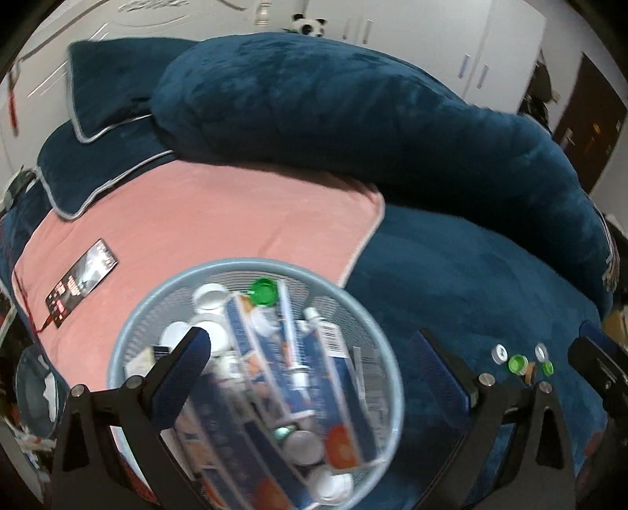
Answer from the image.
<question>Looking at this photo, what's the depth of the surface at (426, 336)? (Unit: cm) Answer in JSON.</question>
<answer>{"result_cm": 9.9}</answer>
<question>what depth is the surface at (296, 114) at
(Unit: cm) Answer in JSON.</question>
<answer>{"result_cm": 38.1}</answer>
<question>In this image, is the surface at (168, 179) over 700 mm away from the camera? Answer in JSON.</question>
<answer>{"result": false}</answer>
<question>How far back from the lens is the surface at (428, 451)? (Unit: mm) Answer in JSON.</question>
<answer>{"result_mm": 194}</answer>
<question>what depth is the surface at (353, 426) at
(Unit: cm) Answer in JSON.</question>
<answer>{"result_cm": 13.6}</answer>
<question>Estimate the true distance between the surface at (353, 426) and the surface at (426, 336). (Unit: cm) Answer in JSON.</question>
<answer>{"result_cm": 9.0}</answer>
